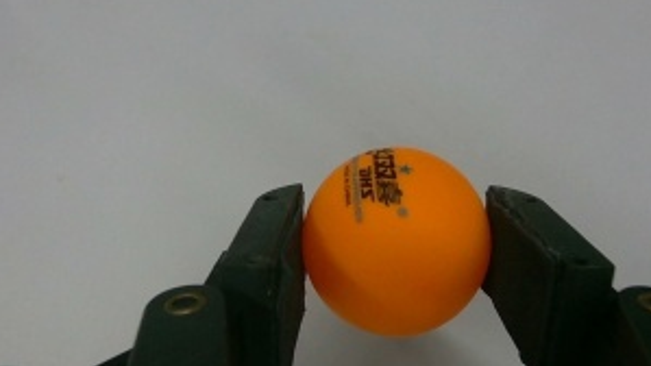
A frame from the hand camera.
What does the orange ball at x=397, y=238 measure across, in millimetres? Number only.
34
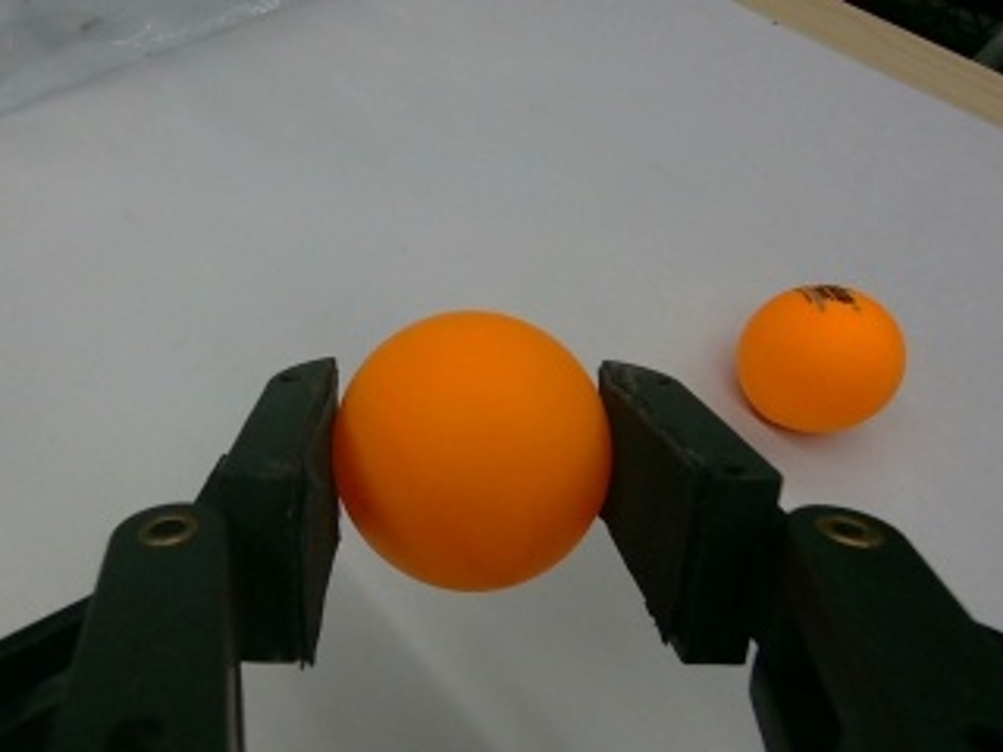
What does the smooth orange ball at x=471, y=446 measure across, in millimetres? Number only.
33
